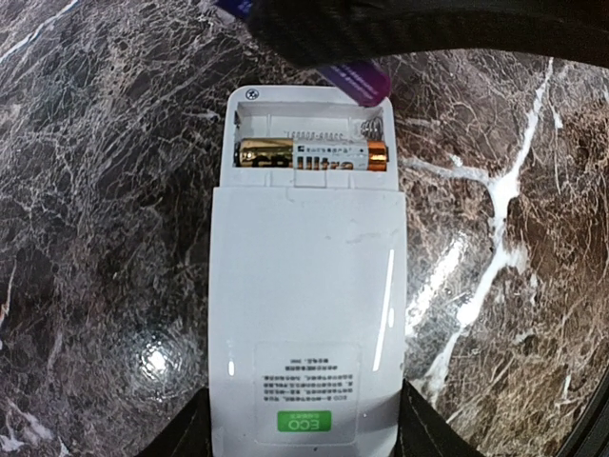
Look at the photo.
For a straight-on approach to the purple battery located at (363, 80), shift the end effector 0.011 m to the right and 0.090 m up.
Along where the gripper points, the separation between its tips and the purple battery located at (363, 80) is 0.006 m.
From the end effector fingertips to the small green sticker it is 0.014 m.
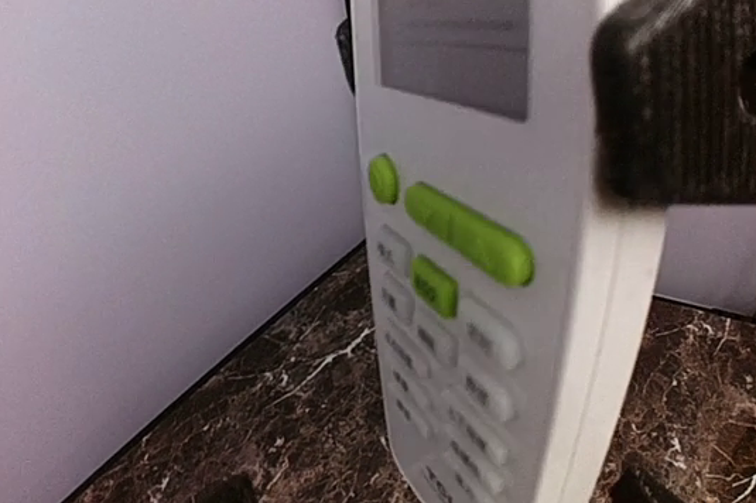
For a straight-on approach to the white remote control, shift the end effector 0.007 m to the right and 0.063 m up.
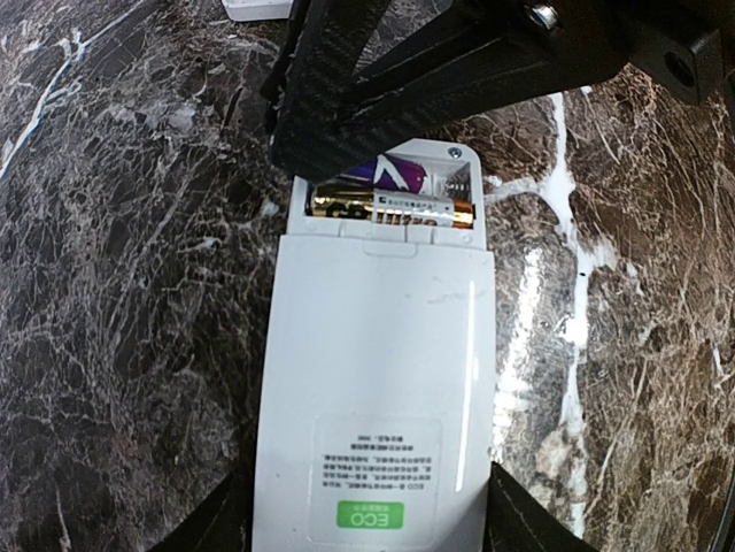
For a straight-on approach to the battery located at (333, 200), shift the end effector 0.009 m to the left and 0.064 m up.
